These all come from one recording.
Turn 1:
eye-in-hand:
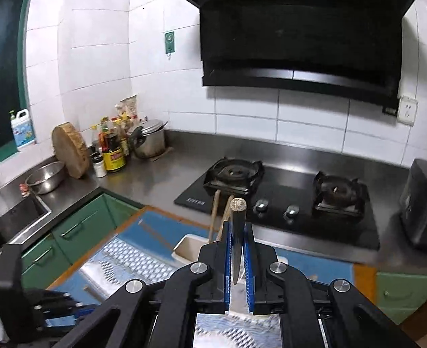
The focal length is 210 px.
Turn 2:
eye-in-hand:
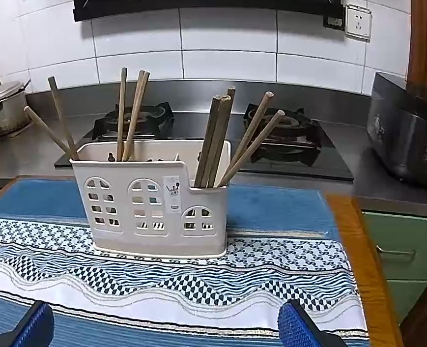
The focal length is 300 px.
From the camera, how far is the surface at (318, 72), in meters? ~1.004 m
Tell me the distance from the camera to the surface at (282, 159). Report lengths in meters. ~0.748 m
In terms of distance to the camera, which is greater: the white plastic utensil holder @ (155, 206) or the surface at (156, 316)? the white plastic utensil holder @ (155, 206)
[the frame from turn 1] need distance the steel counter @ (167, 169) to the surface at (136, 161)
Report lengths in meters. ~0.261 m
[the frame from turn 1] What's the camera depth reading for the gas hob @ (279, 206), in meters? ~0.713 m
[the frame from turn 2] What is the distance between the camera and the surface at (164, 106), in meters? ~0.950 m
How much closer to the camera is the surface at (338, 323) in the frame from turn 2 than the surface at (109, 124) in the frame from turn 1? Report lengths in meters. 0.705 m
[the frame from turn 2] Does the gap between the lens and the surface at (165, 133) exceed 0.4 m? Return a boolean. true
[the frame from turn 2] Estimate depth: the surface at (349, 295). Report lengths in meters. ~0.329 m
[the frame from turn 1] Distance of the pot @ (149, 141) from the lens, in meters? ~1.112 m
